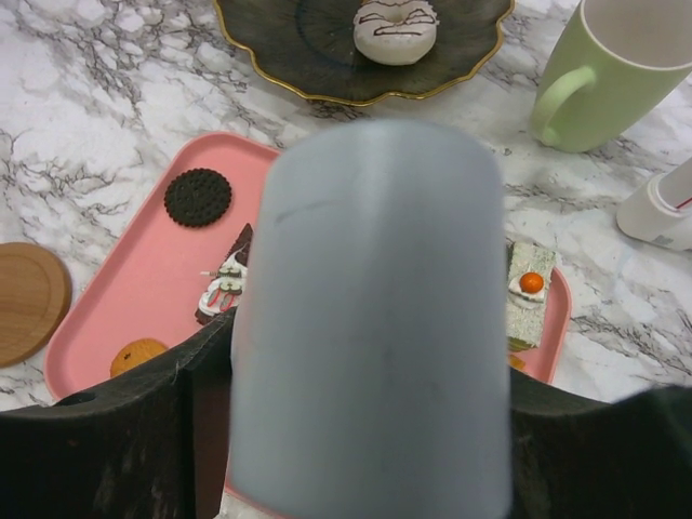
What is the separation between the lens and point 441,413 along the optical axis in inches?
2.90

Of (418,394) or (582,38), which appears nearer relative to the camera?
(418,394)

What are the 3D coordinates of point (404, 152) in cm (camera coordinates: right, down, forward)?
(1.2, -2.4, 9.2)

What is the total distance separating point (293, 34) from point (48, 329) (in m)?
0.306

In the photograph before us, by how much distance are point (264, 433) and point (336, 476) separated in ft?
0.058

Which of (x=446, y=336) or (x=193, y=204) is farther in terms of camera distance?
(x=193, y=204)

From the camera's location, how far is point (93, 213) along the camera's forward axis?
0.321m

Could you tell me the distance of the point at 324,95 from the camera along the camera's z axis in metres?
0.316

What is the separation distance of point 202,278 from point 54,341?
10.3cm

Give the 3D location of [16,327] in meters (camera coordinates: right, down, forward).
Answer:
(-0.226, 0.044, 0.284)

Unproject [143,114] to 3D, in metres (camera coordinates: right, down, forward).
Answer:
(-0.173, -0.124, 0.352)

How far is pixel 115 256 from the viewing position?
11.75 inches

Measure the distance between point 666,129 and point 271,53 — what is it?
33.4 cm

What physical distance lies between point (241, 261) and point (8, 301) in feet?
0.561

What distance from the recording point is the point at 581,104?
11.11 inches

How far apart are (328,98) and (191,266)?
6.21 inches

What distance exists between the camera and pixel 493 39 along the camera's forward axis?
0.338m

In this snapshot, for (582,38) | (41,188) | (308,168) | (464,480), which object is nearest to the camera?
(464,480)

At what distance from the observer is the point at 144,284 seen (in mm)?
298

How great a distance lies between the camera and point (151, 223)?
0.313 metres

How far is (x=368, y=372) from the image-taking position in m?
0.076

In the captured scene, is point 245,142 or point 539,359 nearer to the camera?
point 539,359

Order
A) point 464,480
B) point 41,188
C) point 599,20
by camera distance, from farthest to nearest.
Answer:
point 41,188, point 599,20, point 464,480
